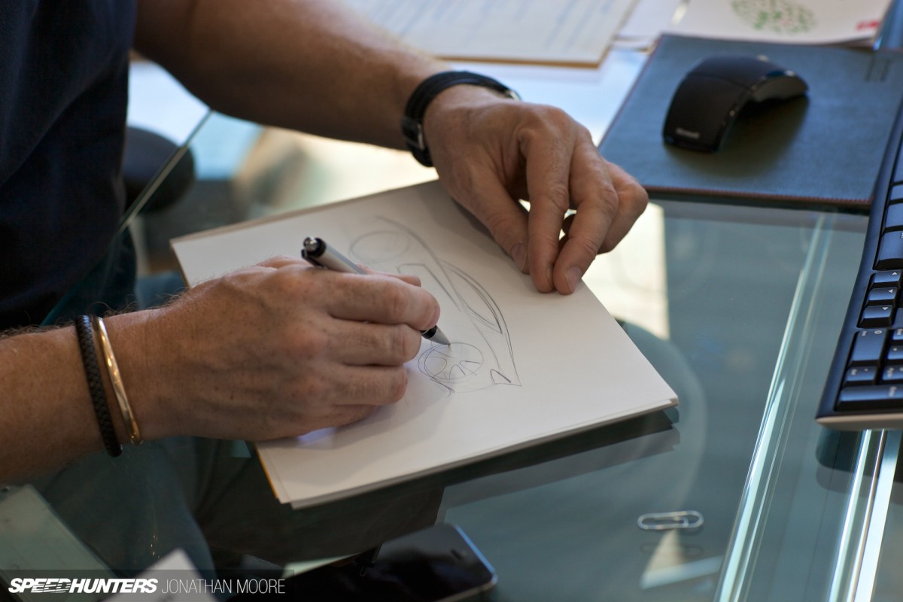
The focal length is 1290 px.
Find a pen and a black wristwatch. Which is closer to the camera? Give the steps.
Pen: at (348, 266), depth ≈ 62.9 cm
Black wristwatch: at (427, 98), depth ≈ 82.1 cm
Compare the depths: 62.9 < 82.1
Closer to the camera: pen
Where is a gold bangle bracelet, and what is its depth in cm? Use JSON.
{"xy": [117, 381], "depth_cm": 62.0}
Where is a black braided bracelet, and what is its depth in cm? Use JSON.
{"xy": [96, 384], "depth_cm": 61.9}
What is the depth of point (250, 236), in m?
0.771
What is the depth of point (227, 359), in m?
0.619
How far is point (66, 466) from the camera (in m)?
0.645
